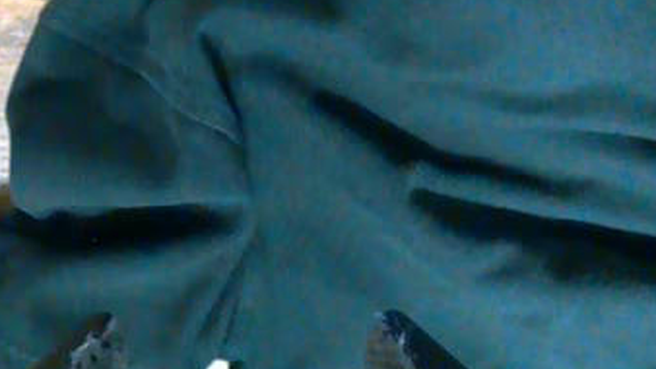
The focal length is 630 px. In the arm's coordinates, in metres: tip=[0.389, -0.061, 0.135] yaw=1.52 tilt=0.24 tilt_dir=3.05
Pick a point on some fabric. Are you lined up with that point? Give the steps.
Fabric: at (439, 82)
Going straight down, the gripper lands at: (240, 152)
Offset right in the image ≈ 0.066 m
Offset up in the image ≈ 0.022 m
Image right, in the arm's axes = (cos(yaw), sin(yaw)) = (cos(1.52), sin(1.52)) = (0.051, 0.999)
Image up, in the arm's axes = (-sin(yaw), cos(yaw)) = (-0.999, 0.051)
Move = offset right × image right + offset up × image up = 0.066 × (0.051, 0.999) + 0.022 × (-0.999, 0.051) = (-0.019, 0.067) m
Goal = tip + move = (0.389, -0.061) + (-0.019, 0.067) = (0.370, 0.006) m
Distance to move = √((-0.019)² + 0.067²) = 0.070 m
Lined up (within 0.02 m)? 0.070 ≥ 0.02, so no
